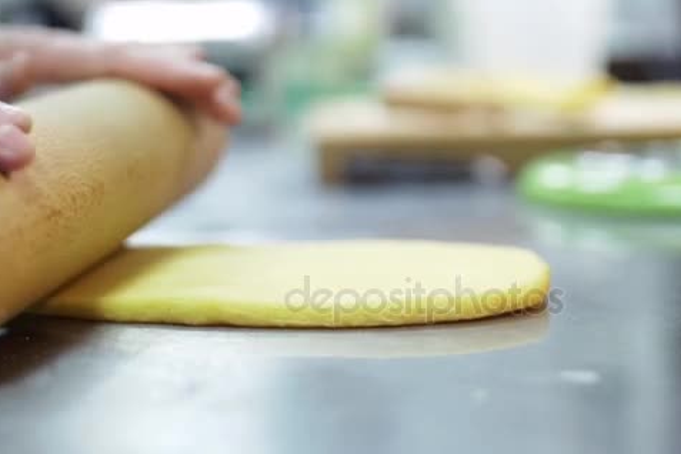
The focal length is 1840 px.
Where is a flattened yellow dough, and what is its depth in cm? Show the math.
Location: (307, 284)
Opposite edges: (33, 310), (547, 280)
Size in pixels = √((547 − 33)² + (310 − 280)²) = 515 px
Real size ≈ 24.7 cm
Depth = focal length × real size ÷ size in pixels = 1840 × 24.7 ÷ 515 = 88.2 cm
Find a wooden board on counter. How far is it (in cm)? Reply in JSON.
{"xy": [521, 127], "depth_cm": 142.3}
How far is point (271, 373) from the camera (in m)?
0.79
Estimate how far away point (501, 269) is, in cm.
90.0
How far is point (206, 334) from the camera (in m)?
0.85
